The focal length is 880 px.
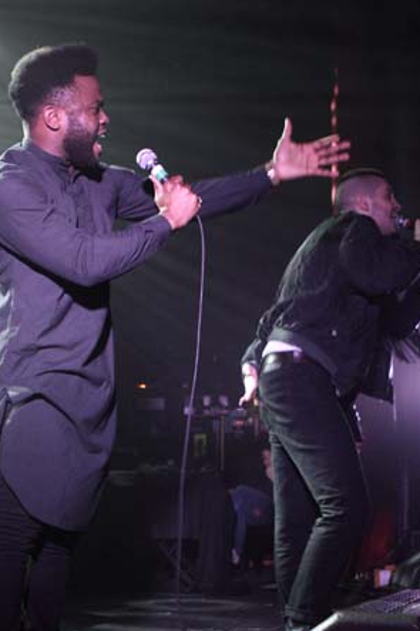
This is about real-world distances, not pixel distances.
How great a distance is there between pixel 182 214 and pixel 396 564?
419cm

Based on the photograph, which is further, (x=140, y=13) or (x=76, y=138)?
(x=140, y=13)

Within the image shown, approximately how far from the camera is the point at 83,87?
265cm

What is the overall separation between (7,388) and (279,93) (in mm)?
7653

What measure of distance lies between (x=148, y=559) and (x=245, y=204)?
5.12 metres

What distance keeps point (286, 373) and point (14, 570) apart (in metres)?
1.25

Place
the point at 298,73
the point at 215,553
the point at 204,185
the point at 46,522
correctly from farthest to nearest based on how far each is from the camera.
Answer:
the point at 298,73 → the point at 215,553 → the point at 204,185 → the point at 46,522

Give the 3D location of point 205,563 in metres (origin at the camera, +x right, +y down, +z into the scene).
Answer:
(-0.04, 2.02, 7.12)

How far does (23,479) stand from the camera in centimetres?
234

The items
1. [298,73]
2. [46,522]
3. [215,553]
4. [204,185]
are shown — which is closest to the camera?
[46,522]

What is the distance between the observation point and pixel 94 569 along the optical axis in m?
7.40

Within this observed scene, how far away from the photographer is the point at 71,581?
7048 mm

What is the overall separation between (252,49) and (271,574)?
5.09 metres

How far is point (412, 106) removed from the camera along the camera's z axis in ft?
21.4

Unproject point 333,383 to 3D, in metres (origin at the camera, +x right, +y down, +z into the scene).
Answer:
(0.45, 0.25, 3.18)

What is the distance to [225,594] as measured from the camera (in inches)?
268

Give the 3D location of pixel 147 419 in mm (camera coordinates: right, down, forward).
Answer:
(-797, 1323, 11194)

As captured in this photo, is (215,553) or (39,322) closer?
(39,322)

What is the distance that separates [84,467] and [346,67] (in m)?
5.34

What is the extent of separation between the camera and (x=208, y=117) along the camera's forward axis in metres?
10.5

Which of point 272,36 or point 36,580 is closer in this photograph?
point 36,580

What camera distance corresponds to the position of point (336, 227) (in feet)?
11.2

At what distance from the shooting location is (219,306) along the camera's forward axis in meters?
14.0
